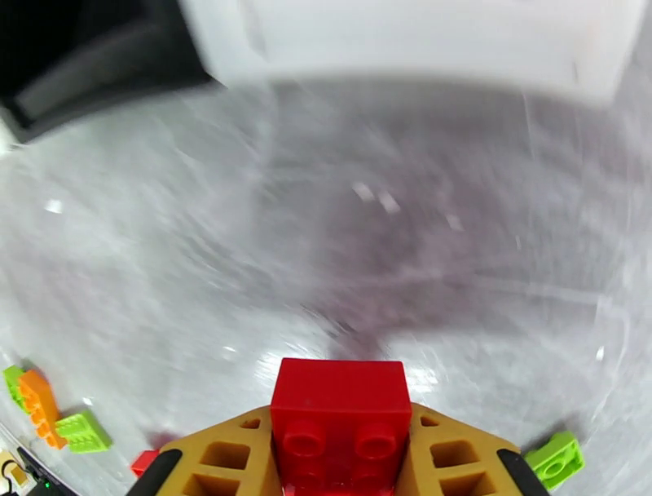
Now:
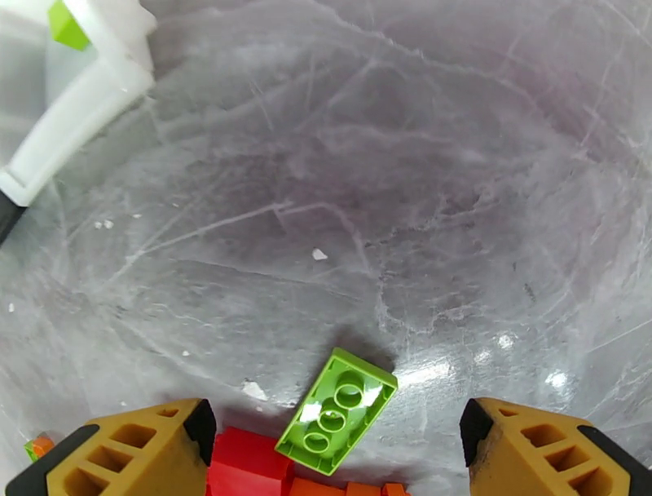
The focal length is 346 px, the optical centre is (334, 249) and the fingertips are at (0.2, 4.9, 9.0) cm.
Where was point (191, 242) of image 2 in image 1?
[516, 299]
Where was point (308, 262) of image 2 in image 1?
[591, 357]
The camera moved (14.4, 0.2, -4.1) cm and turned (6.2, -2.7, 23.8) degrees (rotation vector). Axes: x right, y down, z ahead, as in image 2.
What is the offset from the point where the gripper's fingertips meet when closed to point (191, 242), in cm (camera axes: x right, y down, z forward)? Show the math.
Same point in image 1: (516, 299)
Lens distortion: too large to triangulate
Estimated depth: about 15.2 cm
Right of the camera: about -6.7 cm
Down from the camera: about -0.3 cm
Offset = (right, down, depth) - fingertips = (-6.7, -0.3, 15.2) - (0.2, 4.9, 9.0) = (-6.9, -5.2, 6.2) cm
Is that point where the fingertips would close? no
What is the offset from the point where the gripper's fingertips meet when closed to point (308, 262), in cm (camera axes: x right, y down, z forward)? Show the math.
Same point in image 1: (591, 357)
Lens distortion: too large to triangulate
Estimated depth: about 14.5 cm
Right of the camera = (x - centre x) * depth / focal length = (308 - 334) * 14.5 / 346 = -1.1 cm
Down from the camera = (y - centre y) * depth / focal length = (262 - 249) * 14.5 / 346 = 0.5 cm
Offset = (right, down, depth) - fingertips = (-1.1, 0.5, 14.5) - (0.2, 4.9, 9.0) = (-1.3, -4.4, 5.5) cm
Is that point where the fingertips would close? no
